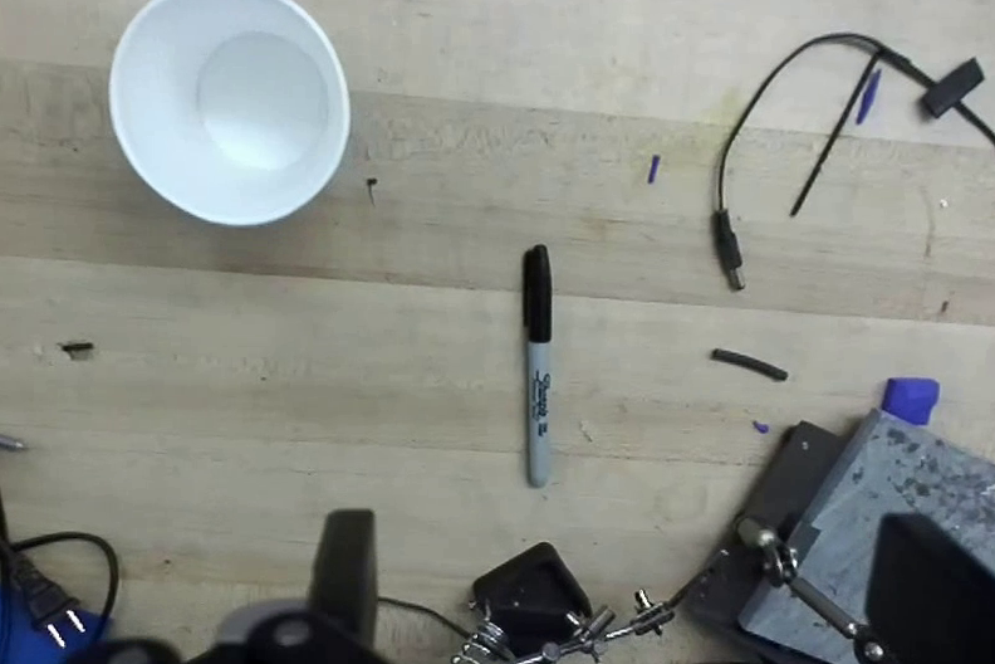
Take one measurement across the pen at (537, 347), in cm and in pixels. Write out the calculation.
True span ≈ 13.5 cm
Endpoints: (537, 245), (537, 487)
Apparent span = 487 - 245 = 242 px
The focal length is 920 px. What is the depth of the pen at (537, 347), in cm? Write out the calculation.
Depth = focal length · true span / apparent span = 920 · 13.5 / 242 = 51.3 cm
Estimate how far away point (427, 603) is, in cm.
55.5
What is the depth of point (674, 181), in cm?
47.5
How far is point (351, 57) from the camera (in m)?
0.443
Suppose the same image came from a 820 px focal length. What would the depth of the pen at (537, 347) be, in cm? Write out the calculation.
Depth = focal length · true span / apparent span = 820 · 13.5 / 242 = 45.7 cm
